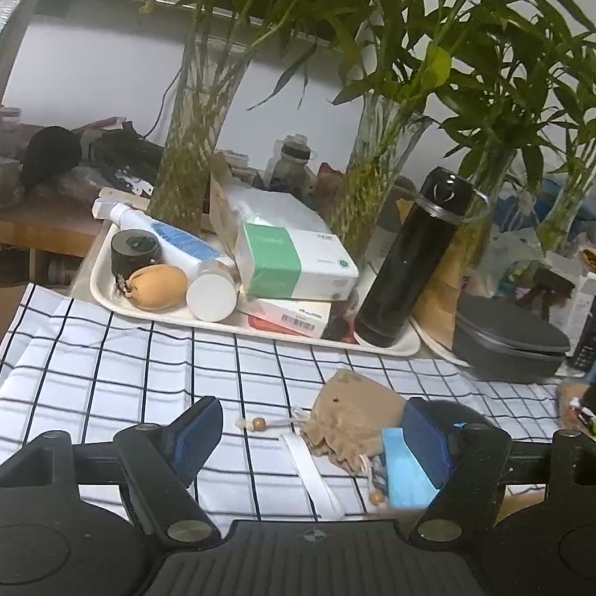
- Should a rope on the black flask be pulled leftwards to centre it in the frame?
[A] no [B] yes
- B
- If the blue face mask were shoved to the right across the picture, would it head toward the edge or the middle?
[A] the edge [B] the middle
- A
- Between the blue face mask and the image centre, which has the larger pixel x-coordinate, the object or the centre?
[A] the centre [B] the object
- B
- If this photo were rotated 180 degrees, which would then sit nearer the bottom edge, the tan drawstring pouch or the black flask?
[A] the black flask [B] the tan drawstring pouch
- A
